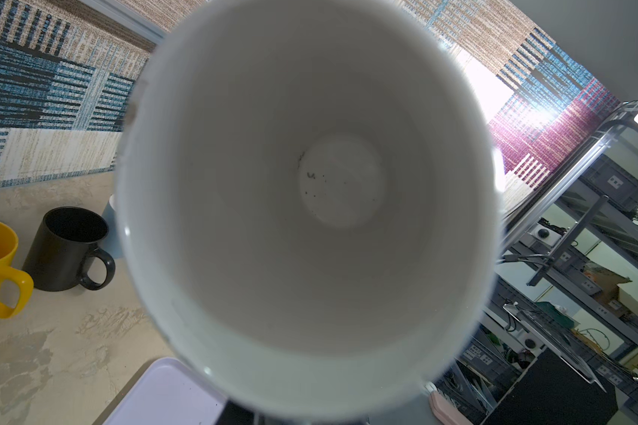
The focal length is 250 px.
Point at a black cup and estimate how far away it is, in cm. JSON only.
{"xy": [67, 248], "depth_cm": 35.8}
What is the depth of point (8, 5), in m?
0.353
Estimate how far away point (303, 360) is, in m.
0.063
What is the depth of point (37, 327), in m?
0.341
